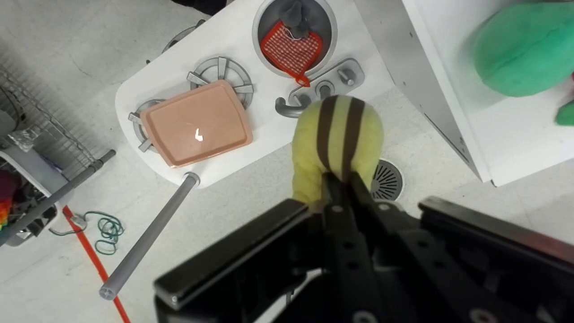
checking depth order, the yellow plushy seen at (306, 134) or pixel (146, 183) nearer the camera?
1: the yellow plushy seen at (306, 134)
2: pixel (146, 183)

1

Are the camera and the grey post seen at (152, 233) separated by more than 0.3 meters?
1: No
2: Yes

2

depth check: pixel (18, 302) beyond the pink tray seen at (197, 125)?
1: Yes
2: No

1

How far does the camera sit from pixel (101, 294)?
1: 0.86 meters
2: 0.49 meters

2

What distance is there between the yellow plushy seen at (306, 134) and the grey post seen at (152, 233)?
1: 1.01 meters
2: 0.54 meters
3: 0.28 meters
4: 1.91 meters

2

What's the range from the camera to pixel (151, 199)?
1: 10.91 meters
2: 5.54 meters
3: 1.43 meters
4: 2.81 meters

3

